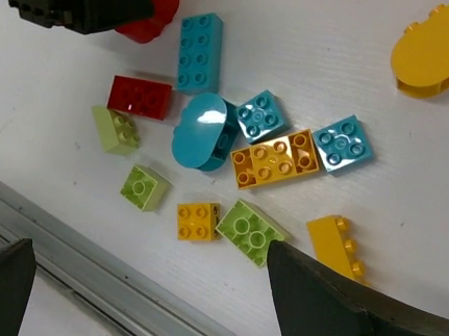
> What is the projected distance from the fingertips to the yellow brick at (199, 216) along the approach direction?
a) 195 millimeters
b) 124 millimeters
b)
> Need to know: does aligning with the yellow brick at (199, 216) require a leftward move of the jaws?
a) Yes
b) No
b)
